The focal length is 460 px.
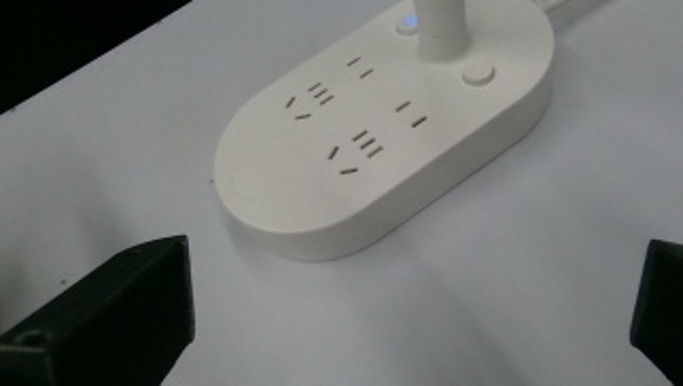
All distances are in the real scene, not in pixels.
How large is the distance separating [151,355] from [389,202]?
134 mm

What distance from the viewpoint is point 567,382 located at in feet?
0.528

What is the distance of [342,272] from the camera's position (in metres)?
0.213

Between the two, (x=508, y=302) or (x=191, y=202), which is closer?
(x=508, y=302)

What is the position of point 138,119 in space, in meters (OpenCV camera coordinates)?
(-0.136, -0.049, 0.319)

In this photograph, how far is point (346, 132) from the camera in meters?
0.217

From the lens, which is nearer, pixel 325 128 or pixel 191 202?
pixel 325 128

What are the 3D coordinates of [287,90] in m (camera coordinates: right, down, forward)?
(-0.028, -0.053, 0.243)

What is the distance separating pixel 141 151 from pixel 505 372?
0.249 m

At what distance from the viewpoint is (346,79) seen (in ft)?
0.772

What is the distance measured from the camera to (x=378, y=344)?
19.0 cm

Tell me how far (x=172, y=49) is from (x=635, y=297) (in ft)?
1.096

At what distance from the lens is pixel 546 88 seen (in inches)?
8.35

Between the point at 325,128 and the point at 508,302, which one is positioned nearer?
the point at 508,302

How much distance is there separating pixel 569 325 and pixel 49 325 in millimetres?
170

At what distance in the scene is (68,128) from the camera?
0.336m

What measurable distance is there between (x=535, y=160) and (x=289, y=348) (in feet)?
0.468

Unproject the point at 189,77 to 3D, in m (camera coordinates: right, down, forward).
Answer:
(-0.105, -0.080, 0.329)

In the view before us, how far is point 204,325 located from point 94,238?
100 mm

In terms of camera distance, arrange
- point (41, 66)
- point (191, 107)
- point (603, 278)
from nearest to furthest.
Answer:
1. point (603, 278)
2. point (191, 107)
3. point (41, 66)

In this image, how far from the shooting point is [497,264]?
193mm

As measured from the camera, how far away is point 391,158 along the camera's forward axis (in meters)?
0.202

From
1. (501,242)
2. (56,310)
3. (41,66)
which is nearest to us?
(56,310)
